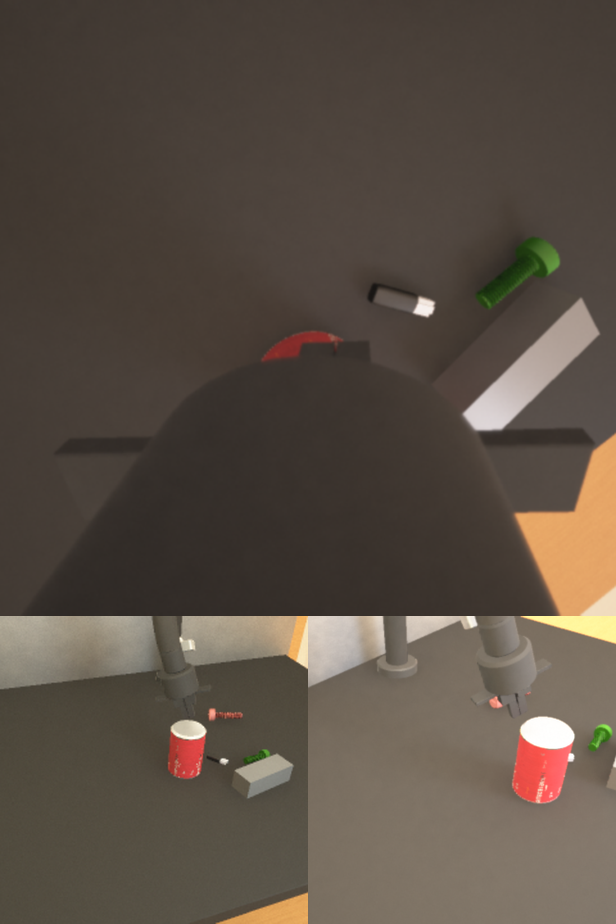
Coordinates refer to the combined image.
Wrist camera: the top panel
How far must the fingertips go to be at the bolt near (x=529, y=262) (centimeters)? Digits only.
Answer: 18.7
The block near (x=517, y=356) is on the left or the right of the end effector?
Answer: right
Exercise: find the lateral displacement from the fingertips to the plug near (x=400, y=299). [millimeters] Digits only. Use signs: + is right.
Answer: 38
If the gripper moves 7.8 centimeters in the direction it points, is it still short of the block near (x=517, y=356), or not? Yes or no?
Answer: Yes.
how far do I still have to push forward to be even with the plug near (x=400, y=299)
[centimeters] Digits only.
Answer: 10.2
